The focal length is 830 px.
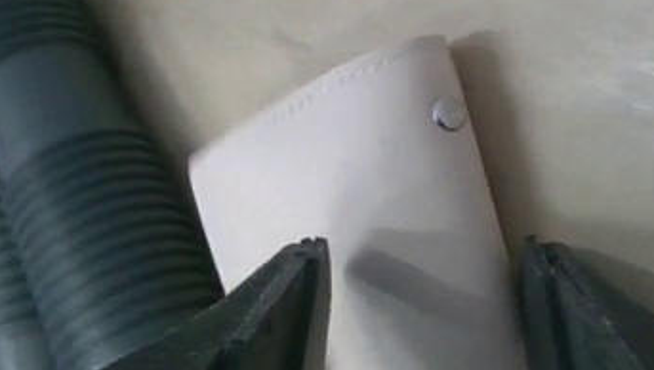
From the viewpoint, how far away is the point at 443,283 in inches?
6.21

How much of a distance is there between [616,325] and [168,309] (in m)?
0.142

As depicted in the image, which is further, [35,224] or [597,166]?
[35,224]

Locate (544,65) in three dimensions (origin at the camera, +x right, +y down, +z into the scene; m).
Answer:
(0.041, -0.022, 0.150)

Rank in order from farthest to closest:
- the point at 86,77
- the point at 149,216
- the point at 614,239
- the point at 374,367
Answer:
the point at 86,77
the point at 149,216
the point at 374,367
the point at 614,239

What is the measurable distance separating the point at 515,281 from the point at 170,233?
106mm

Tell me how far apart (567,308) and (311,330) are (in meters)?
0.047

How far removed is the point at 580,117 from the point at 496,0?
0.029m

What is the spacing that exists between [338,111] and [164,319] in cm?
8.5

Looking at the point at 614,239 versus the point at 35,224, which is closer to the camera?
the point at 614,239

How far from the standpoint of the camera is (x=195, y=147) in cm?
25.4

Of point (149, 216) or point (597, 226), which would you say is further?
point (149, 216)

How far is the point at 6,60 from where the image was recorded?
263 millimetres

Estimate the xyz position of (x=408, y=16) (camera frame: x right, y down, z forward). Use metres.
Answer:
(0.018, -0.037, 0.176)

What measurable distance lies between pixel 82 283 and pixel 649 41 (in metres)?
0.157

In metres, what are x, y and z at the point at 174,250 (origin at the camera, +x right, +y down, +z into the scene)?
(-0.040, 0.017, 0.231)

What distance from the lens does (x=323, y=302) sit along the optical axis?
6.36 inches

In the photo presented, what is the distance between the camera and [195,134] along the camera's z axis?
0.254m

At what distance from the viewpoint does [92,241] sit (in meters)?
0.227

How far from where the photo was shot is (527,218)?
0.518 ft

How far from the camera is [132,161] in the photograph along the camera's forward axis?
0.804 feet

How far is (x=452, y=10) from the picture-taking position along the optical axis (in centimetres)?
16.6

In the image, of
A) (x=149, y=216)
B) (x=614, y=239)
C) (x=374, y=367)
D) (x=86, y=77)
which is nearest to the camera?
(x=614, y=239)
